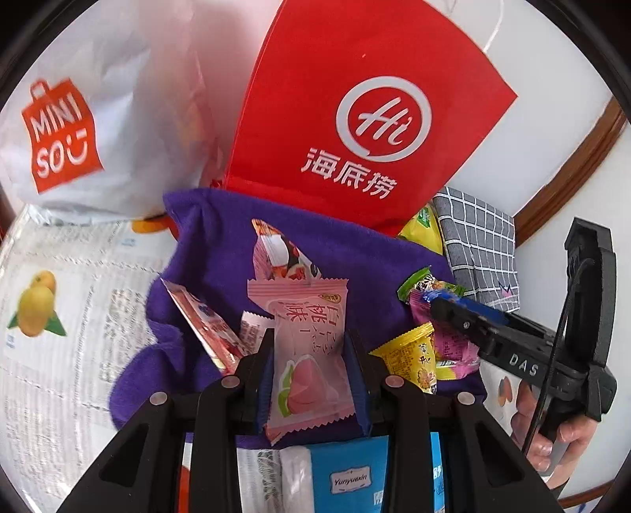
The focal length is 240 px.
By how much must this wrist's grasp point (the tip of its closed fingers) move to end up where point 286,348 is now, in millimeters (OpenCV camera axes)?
(-9, -6, -39)

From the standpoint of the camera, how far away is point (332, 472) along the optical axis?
0.336ft

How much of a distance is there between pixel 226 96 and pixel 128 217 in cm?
17.3

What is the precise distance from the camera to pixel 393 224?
0.279 m

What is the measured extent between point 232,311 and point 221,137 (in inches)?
8.48

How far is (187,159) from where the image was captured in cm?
17.6

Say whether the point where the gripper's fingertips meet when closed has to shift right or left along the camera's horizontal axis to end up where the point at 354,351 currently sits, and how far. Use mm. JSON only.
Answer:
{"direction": "right", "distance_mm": 19}

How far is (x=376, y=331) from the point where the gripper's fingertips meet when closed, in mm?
129

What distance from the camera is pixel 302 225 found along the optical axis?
9.62 inches

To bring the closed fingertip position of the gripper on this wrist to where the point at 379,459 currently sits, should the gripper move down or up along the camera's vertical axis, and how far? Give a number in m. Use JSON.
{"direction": "down", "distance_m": 0.080}

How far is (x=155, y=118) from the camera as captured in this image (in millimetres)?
117

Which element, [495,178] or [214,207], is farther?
[495,178]

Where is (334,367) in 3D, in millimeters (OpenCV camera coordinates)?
(10, 42, 102)

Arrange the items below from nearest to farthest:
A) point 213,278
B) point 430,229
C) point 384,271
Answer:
point 213,278 → point 384,271 → point 430,229

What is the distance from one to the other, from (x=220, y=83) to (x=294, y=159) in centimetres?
14.4

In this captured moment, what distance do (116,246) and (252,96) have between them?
17.5cm

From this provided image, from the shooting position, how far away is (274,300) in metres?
0.104

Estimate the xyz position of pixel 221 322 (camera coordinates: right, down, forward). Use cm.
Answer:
(-5.8, 3.1, 14.7)

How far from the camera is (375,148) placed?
18.8 cm

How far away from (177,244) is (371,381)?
166 mm

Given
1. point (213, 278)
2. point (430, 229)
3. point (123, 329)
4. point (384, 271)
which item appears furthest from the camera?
point (430, 229)

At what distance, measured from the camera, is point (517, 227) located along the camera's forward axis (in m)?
0.473

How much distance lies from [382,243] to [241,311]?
17.8 centimetres

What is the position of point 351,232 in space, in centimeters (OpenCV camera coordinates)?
(4.5, -4.6, 26.2)

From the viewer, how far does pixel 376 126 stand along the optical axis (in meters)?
0.169

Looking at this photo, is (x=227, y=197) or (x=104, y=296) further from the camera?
(x=227, y=197)

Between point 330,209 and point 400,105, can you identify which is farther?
point 330,209
